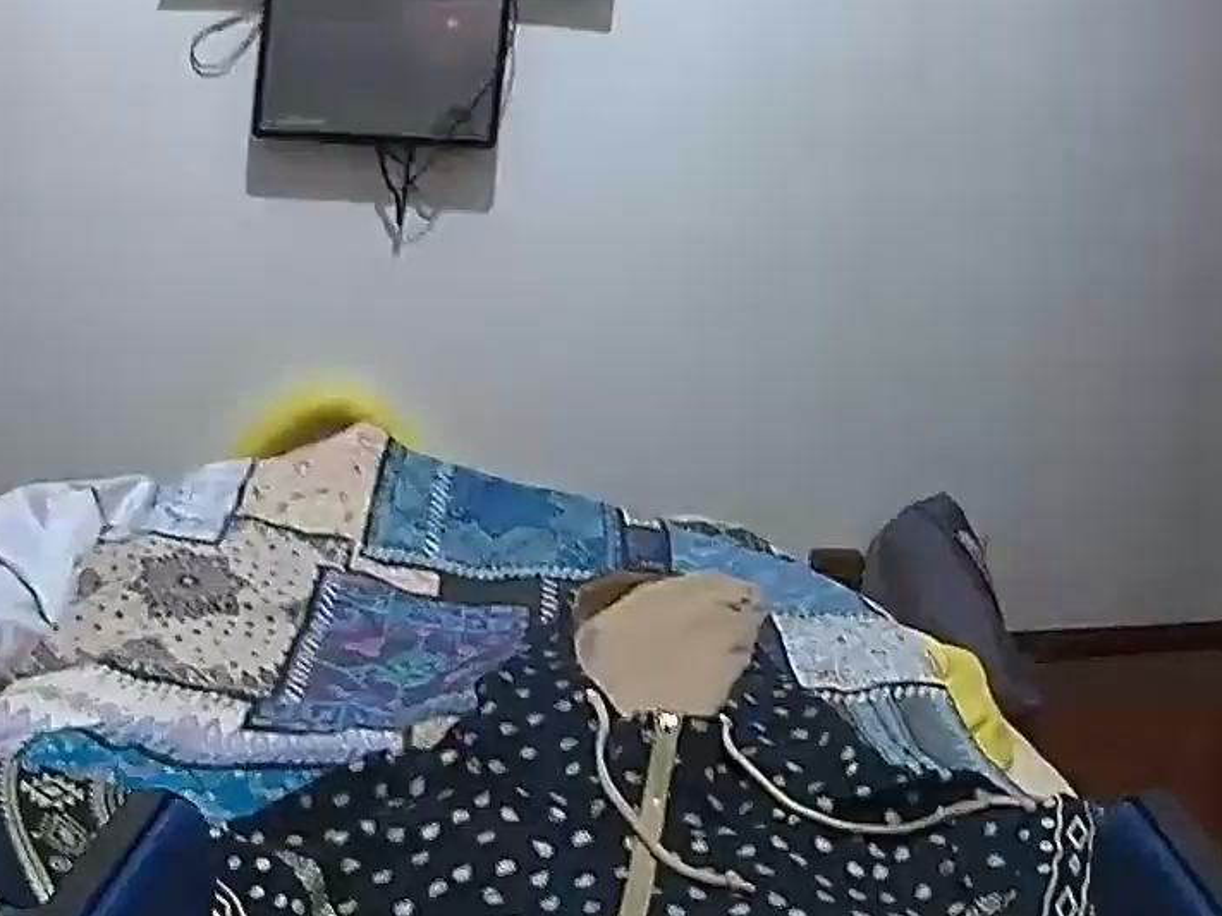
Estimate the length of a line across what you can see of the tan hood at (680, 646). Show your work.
Physical span ≈ 13.6 cm
Opposite edges: (574, 646), (755, 646)
Span in the image = 755 - 574 = 181 px
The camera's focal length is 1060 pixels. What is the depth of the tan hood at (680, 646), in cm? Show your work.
Depth = focal length * physical span / span in the image = 1060 * 13.6 / 181 = 79.6 cm
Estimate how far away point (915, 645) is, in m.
0.91
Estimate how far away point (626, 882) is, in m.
0.58
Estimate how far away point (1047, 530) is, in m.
2.23
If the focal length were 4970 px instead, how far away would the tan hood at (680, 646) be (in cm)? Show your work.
Depth = focal length * physical span / span in the image = 4970 * 13.6 / 181 = 373.4 cm
